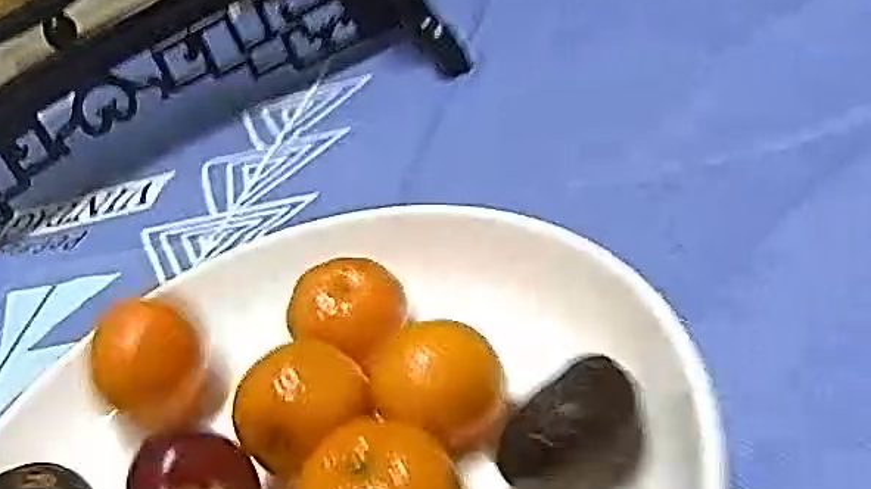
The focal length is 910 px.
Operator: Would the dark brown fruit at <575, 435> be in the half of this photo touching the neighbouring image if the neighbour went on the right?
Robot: Yes.
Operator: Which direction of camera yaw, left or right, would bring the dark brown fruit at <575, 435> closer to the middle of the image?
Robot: Right.
